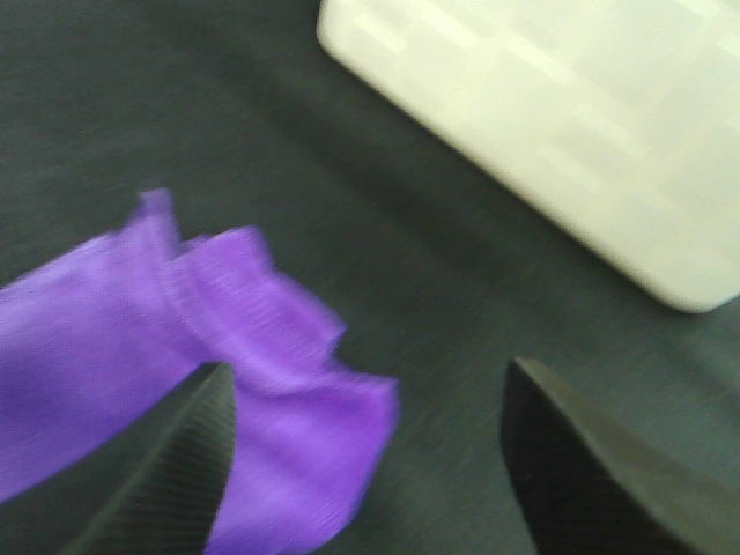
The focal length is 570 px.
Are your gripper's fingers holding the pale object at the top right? No, the pale object at the top right is not between your gripper's fingers.
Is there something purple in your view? Yes, there is
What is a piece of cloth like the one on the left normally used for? Wiping or drying things
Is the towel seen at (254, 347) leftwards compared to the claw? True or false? true
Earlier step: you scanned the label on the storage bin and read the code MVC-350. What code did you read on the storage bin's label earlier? The code you read on the storage bin's label was MVC-350.
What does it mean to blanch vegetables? Boil them briefly, then cool them in ice water
